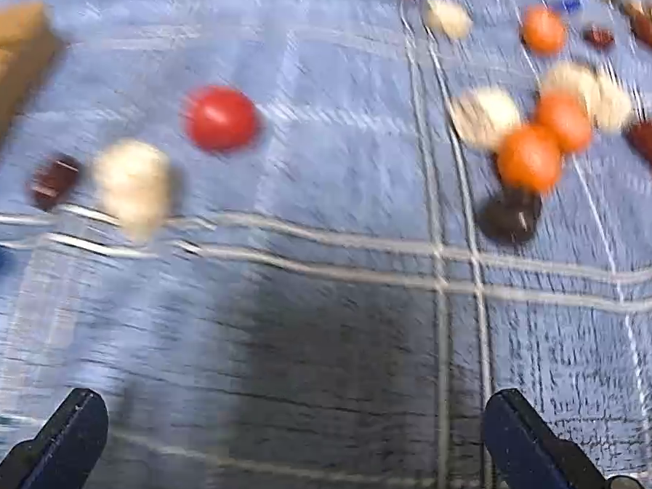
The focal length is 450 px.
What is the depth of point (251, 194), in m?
0.178
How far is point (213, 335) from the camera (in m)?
0.145
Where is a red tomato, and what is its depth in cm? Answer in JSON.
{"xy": [219, 117], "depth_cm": 17.6}
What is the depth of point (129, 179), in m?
0.146
